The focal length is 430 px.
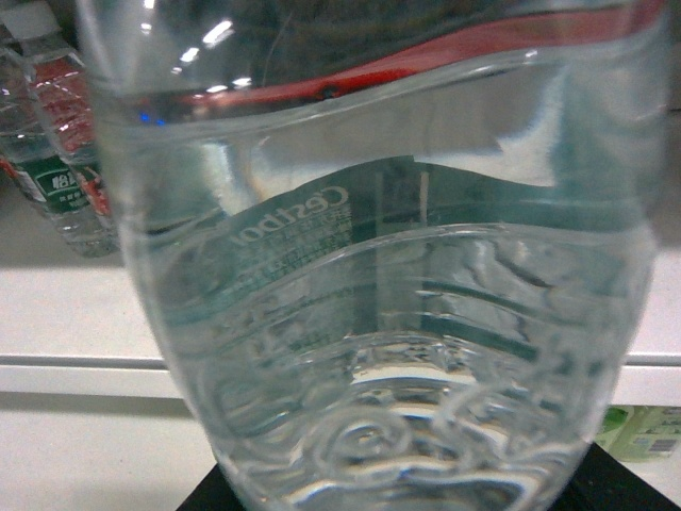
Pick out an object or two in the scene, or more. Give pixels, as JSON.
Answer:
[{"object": "clear ribbed water bottle", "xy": [374, 267]}]

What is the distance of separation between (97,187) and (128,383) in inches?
6.61

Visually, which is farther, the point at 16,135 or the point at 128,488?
the point at 128,488

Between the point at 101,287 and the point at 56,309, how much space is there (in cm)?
4.1

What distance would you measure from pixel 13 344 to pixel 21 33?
0.25m

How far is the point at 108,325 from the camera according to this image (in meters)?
0.37

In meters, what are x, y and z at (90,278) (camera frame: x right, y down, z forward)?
(-0.256, 0.014, 0.421)

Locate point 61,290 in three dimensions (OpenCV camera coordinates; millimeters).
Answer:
(-280, 25, 413)

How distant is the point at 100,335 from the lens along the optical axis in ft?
1.18

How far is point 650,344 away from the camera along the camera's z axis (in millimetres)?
293

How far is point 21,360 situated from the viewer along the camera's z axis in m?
0.36

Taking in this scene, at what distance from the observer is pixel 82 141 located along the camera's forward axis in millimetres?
333

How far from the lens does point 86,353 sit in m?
0.35

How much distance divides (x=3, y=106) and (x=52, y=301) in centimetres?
17.3

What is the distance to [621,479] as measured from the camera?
6.8 cm

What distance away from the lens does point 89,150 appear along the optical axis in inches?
13.30
